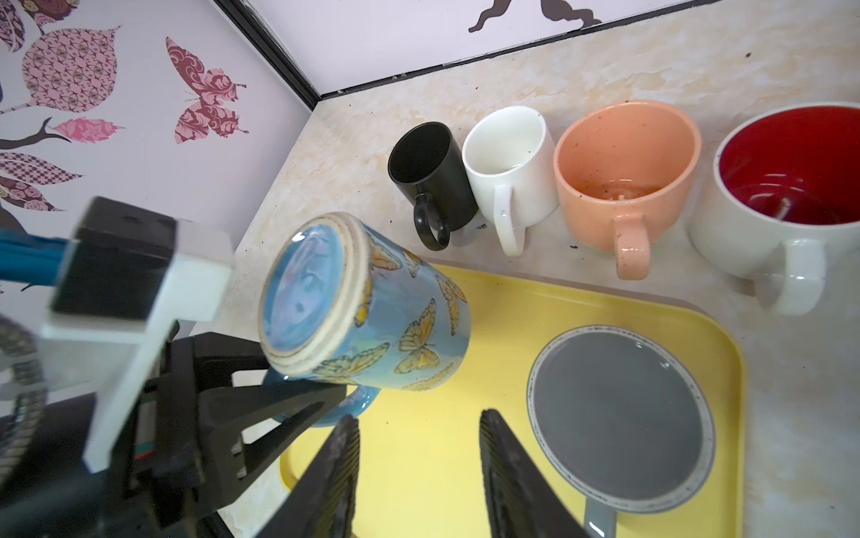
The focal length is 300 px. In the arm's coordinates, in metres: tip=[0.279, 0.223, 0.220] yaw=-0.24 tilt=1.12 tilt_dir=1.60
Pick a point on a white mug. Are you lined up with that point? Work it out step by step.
White mug: pixel (509, 146)
Where the gripper would land if lowered straight down: (537, 450)
Gap right in the picture ≈ 0.040 m (as if seen from straight overhead; perspective puts the point's pixel left of the landing spot)
Gap up in the picture ≈ 0.263 m
Picture right, in the arm's axes = (cos(yaw), sin(yaw)) = (cos(-0.24), sin(-0.24)) = (0.971, -0.238)
Picture up, in the arm's axes = (-sin(yaw), cos(yaw)) = (0.238, 0.971)
Move = gap right × picture right + gap up × picture up = 0.040 × (0.971, -0.238) + 0.263 × (0.238, 0.971) = (0.101, 0.246) m
Goal = tip + move = (0.279, 0.223) + (0.101, 0.246) = (0.380, 0.469) m
Length of the move = √(0.101² + 0.246²) = 0.266 m
Lined up (within 0.02 m)? 0.266 ≥ 0.02, so no
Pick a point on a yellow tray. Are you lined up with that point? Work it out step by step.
Yellow tray: pixel (419, 496)
Where the gripper would land if lowered straight down: (537, 450)
Gap right in the picture ≈ -0.110 m
Gap up in the picture ≈ -0.029 m
Picture right, in the arm's axes = (cos(yaw), sin(yaw)) = (cos(-0.24), sin(-0.24)) = (0.971, -0.238)
Picture up, in the arm's axes = (-sin(yaw), cos(yaw)) = (0.238, 0.971)
Move = gap right × picture right + gap up × picture up = -0.110 × (0.971, -0.238) + (-0.029) × (0.238, 0.971) = (-0.114, -0.002) m
Goal = tip + move = (0.279, 0.223) + (-0.114, -0.002) = (0.165, 0.221) m
Length of the move = √((-0.114)² + (-0.002)²) = 0.114 m
Lined up (within 0.02 m)? 0.114 ≥ 0.02, so no
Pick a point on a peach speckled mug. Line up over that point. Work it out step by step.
Peach speckled mug: pixel (625, 161)
Where the gripper would land if lowered straight down: (537, 450)
Gap right in the picture ≈ 0.131 m
Gap up in the picture ≈ 0.203 m
Picture right, in the arm's axes = (cos(yaw), sin(yaw)) = (cos(-0.24), sin(-0.24)) = (0.971, -0.238)
Picture up, in the arm's axes = (-sin(yaw), cos(yaw)) = (0.238, 0.971)
Move = gap right × picture right + gap up × picture up = 0.131 × (0.971, -0.238) + 0.203 × (0.238, 0.971) = (0.176, 0.166) m
Goal = tip + move = (0.279, 0.223) + (0.176, 0.166) = (0.455, 0.389) m
Length of the move = √(0.176² + 0.166²) = 0.242 m
Already lined up (within 0.02 m)? 0.242 ≥ 0.02, so no
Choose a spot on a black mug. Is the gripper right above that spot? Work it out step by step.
Black mug: pixel (425, 161)
Where the gripper would land if lowered straight down: (537, 450)
Gap right in the picture ≈ -0.058 m
Gap up in the picture ≈ 0.286 m
Picture right, in the arm's axes = (cos(yaw), sin(yaw)) = (cos(-0.24), sin(-0.24)) = (0.971, -0.238)
Picture up, in the arm's axes = (-sin(yaw), cos(yaw)) = (0.238, 0.971)
Move = gap right × picture right + gap up × picture up = -0.058 × (0.971, -0.238) + 0.286 × (0.238, 0.971) = (0.012, 0.292) m
Goal = tip + move = (0.279, 0.223) + (0.012, 0.292) = (0.291, 0.515) m
Length of the move = √(0.012² + 0.292²) = 0.292 m
Lined up (within 0.02 m)? 0.292 ≥ 0.02, so no
